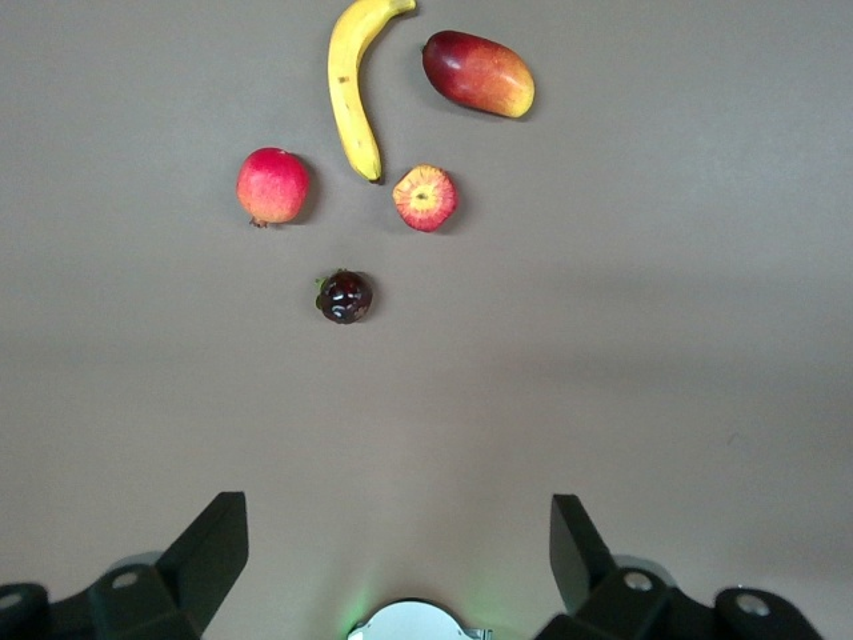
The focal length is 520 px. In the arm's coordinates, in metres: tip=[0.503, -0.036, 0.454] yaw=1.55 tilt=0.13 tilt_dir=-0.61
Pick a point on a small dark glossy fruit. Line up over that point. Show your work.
Small dark glossy fruit: at (344, 298)
Where the gripper would land: (449, 303)
Gap right in the image ≈ -0.114 m
Gap up in the image ≈ 0.014 m
Image right, in the arm's axes = (cos(yaw), sin(yaw)) = (cos(1.55), sin(1.55)) = (0.021, 1.000)
Image up, in the arm's axes = (-sin(yaw), cos(yaw)) = (-1.000, 0.021)
Move = gap right * image right + gap up * image up = -0.114 * (0.021, 1.000) + 0.014 * (-1.000, 0.021) = (-0.016, -0.114) m
New position = tip + move = (0.503, -0.036) + (-0.016, -0.114) = (0.487, -0.150) m
Length of the move = sqrt((-0.016)^2 + (-0.114)^2) = 0.115 m
Already lined up (within 0.02 m)? 0.115 >= 0.02, so no
